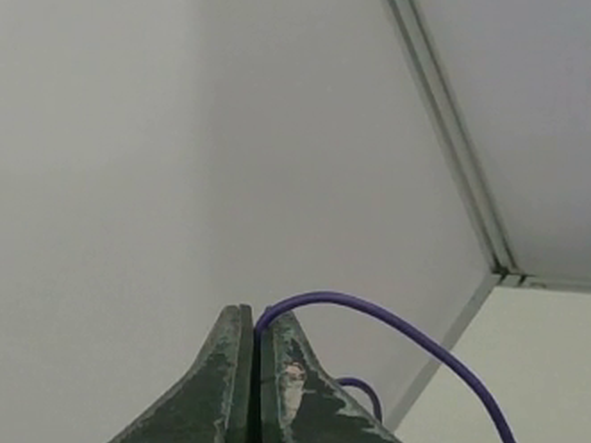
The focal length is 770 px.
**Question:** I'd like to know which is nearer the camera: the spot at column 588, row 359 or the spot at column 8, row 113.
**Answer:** Of the spot at column 588, row 359 and the spot at column 8, row 113, the shallower in depth is the spot at column 8, row 113.

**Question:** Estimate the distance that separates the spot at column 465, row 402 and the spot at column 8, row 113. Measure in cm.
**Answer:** The distance of the spot at column 465, row 402 from the spot at column 8, row 113 is about 58.2 cm.

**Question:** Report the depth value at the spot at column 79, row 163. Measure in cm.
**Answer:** The distance from the camera to the spot at column 79, row 163 is 65.2 cm.

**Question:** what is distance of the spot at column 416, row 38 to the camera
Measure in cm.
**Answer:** From the lens, the spot at column 416, row 38 is about 94.0 cm away.

